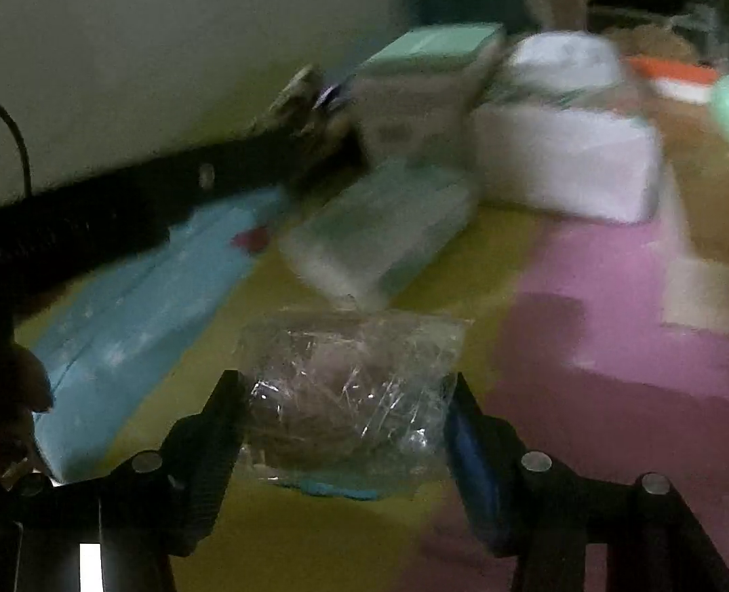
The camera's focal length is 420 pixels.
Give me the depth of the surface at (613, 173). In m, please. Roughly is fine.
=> Around 0.15 m.
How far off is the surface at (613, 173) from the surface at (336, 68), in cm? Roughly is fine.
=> ~36 cm
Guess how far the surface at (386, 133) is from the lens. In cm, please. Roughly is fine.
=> I'd say 21 cm.
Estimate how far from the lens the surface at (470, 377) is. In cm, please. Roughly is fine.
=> That's 14 cm.
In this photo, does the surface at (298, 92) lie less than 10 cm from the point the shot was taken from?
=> No
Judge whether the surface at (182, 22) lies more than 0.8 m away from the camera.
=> No
